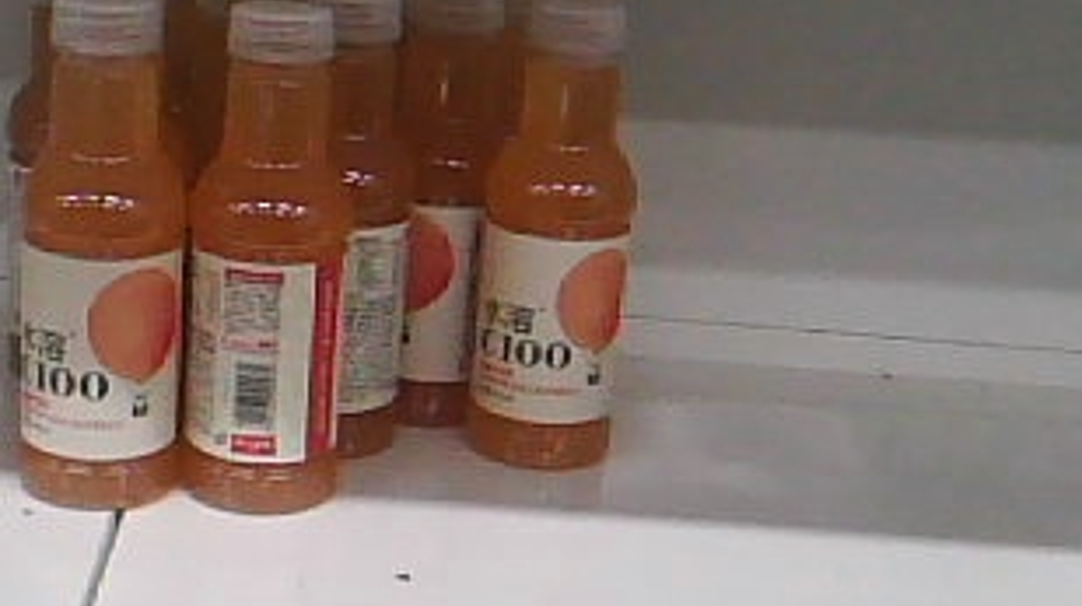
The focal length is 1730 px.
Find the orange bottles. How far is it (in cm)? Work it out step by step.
Location: (267, 246)
Edge pixels: (260, 513), (279, 2)
Apparent span = √((279 − 260)² + (513 − 2)²) = 511 px
Actual span ≈ 19.6 cm
Depth = focal length × actual span ÷ apparent span = 1730 × 19.6 ÷ 511 = 66.4 cm
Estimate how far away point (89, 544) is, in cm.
65.0
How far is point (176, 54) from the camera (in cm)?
67.4
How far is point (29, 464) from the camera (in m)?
0.684
